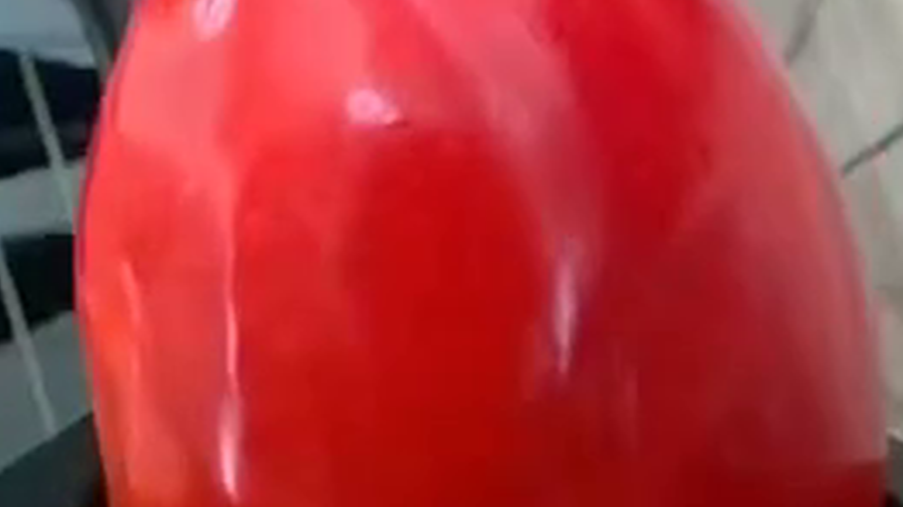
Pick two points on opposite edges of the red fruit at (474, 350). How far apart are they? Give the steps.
Physical size ≈ 5.2 cm
Endpoints: (87, 350), (877, 350)
Size in the image = 877 − 87 = 790 px
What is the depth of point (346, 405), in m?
0.065
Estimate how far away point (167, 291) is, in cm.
7.0
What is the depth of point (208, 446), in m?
0.068
